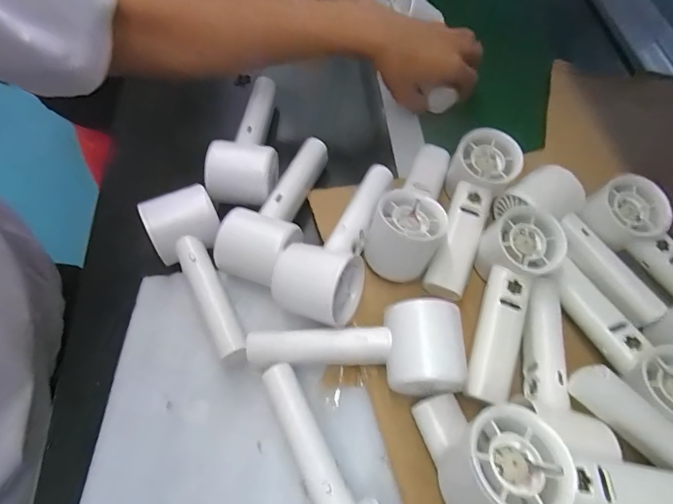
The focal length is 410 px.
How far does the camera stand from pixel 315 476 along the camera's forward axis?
265 mm

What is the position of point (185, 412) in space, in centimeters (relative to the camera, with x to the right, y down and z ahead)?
(-11.5, 12.2, 31.5)

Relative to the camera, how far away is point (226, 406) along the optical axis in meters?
0.317

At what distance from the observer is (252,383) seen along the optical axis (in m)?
0.324

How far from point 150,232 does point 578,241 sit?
14.37 inches

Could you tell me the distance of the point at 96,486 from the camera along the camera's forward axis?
28.5cm

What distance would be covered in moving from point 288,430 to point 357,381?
65 mm

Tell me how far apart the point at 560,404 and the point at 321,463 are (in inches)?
6.61

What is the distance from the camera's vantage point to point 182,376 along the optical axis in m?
0.328

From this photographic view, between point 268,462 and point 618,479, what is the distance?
0.714 ft

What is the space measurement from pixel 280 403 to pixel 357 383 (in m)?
0.062

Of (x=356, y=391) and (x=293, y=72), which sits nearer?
(x=356, y=391)

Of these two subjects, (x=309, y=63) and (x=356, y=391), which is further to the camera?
(x=309, y=63)

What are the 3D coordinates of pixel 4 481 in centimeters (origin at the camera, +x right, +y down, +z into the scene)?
(-24.1, 16.7, 30.2)

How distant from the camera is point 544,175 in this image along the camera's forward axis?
37.9cm

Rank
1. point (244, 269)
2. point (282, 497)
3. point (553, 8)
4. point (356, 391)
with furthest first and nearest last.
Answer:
point (553, 8)
point (244, 269)
point (356, 391)
point (282, 497)

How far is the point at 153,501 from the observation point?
0.931 feet

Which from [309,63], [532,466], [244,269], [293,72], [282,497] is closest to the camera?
[532,466]

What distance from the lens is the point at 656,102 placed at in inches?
18.99

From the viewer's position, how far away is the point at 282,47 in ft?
1.256

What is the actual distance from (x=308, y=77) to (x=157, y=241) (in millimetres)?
246

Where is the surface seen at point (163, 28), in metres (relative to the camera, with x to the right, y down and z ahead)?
(-0.147, -0.190, 0.352)

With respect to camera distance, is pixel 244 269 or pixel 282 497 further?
pixel 244 269
